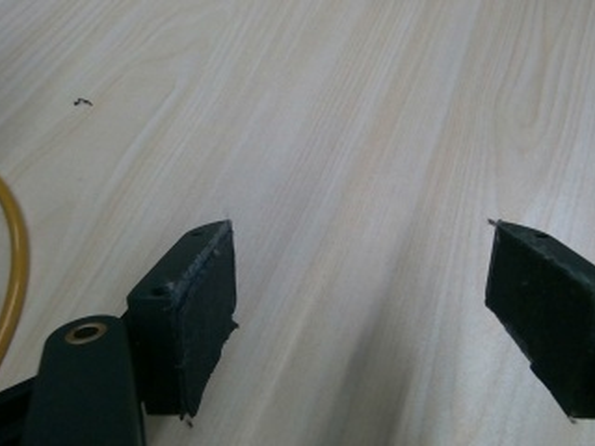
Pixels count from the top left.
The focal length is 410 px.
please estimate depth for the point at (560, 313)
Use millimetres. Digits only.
73
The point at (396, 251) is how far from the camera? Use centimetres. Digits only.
15.3
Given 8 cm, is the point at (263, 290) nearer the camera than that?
No.
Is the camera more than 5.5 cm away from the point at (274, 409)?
Yes.
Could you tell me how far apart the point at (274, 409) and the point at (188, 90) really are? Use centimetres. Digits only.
14.5
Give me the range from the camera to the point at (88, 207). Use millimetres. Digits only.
170
